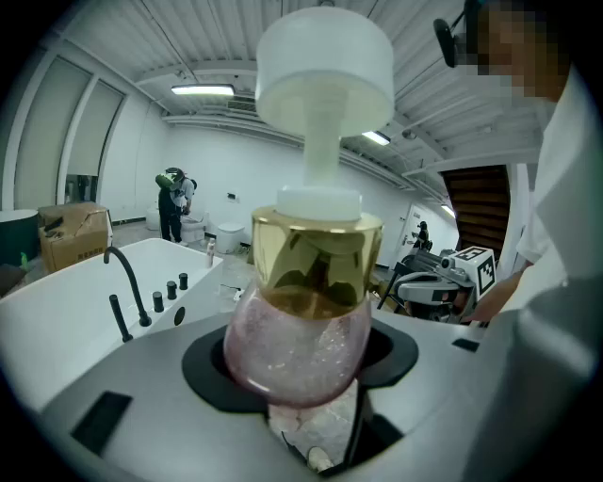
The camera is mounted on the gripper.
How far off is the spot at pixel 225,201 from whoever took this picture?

289 cm.

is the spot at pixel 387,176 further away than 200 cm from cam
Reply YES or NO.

YES.

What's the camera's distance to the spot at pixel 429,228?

378 cm.

